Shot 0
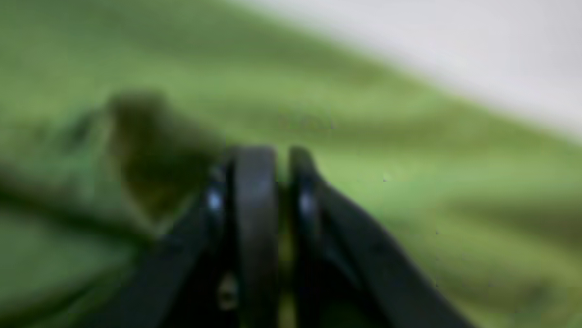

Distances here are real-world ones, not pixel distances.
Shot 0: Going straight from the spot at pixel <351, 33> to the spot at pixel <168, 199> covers 7.8 cm.
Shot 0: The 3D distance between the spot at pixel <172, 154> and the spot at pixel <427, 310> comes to 8.9 cm.
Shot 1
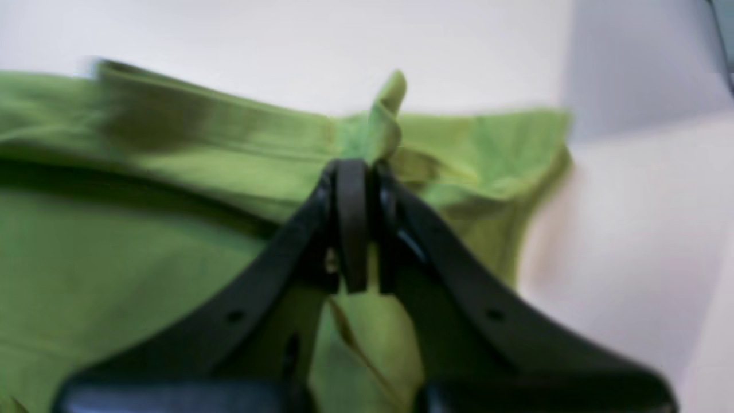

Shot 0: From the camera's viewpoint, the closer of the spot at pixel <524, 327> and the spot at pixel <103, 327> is the spot at pixel <103, 327>.
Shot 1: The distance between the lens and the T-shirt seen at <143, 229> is 13.5 cm.
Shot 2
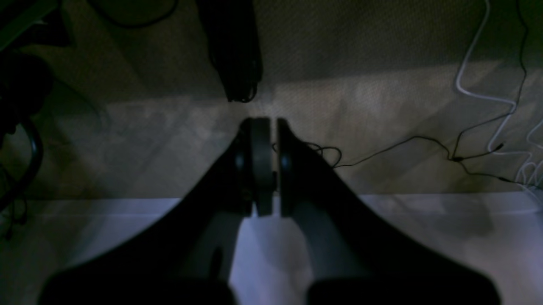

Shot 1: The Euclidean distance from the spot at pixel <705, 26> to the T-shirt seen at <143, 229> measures 35.2 cm.
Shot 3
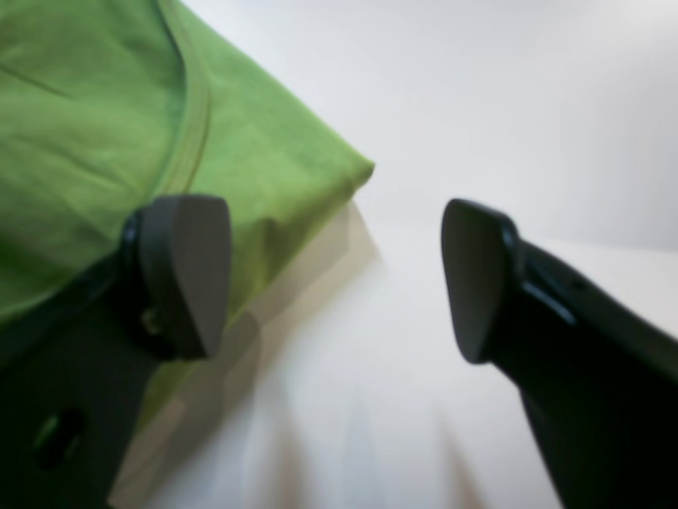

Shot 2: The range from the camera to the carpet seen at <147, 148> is 89.1 cm.
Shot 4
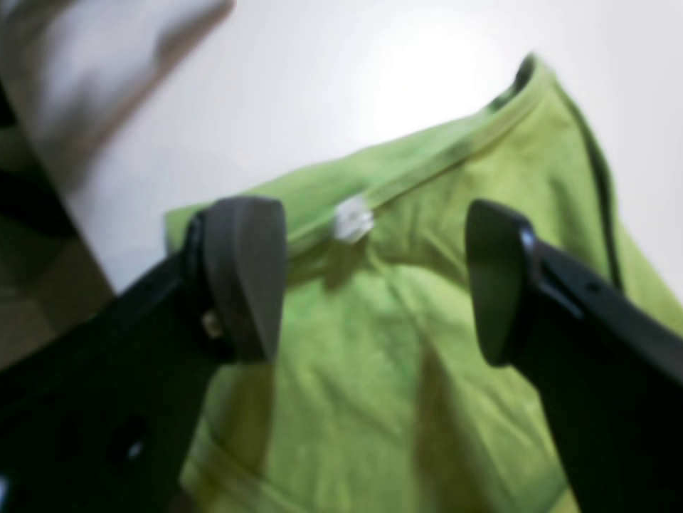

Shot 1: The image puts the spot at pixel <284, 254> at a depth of 7.5 cm.
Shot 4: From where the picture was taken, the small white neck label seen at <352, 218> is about 16.4 cm away.
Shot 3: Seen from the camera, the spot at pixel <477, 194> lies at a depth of 21.5 cm.
